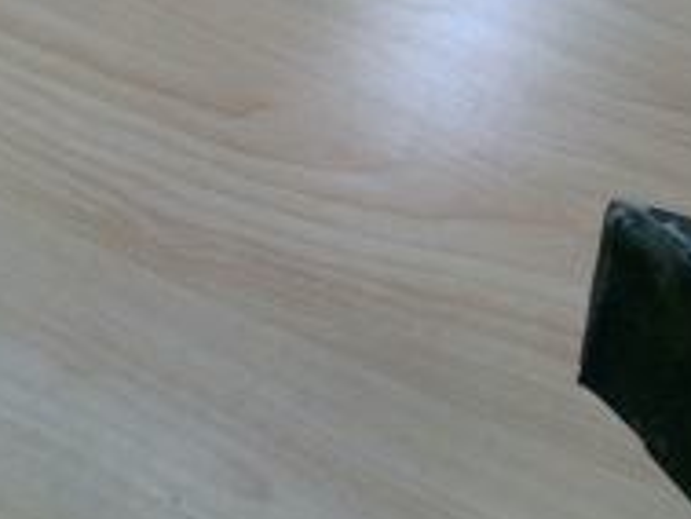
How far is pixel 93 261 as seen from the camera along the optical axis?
23.4 centimetres

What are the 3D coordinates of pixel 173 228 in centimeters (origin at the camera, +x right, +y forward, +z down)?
(-5.5, 24.9, -1.0)

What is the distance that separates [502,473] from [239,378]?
0.079m

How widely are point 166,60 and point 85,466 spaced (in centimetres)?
15.4

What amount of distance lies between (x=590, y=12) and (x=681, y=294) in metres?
0.321

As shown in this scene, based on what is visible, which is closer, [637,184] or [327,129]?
[327,129]

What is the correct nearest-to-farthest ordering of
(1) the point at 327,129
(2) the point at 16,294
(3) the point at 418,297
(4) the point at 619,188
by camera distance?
(2) the point at 16,294 → (3) the point at 418,297 → (1) the point at 327,129 → (4) the point at 619,188

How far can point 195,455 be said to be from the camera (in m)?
0.212

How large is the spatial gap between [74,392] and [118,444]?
0.019m

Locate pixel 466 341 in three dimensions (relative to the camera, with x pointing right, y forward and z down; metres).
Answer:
(0.036, 0.258, 0.025)

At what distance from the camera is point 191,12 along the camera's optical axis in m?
0.305

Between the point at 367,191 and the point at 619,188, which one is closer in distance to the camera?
the point at 367,191

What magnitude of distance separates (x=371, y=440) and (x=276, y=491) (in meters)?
0.032

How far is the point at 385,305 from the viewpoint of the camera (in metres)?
0.257

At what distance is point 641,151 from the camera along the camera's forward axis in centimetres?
33.3

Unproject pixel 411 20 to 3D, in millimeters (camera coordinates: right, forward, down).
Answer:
(27, 339, -102)

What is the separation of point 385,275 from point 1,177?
0.127 meters

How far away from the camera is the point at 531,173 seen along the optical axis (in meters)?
0.309

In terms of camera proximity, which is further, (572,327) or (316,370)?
(572,327)

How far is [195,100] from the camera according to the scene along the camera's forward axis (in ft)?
0.922

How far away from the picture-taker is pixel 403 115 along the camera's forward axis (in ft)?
1.006

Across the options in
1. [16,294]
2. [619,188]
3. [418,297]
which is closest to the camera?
[16,294]

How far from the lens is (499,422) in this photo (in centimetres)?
24.6
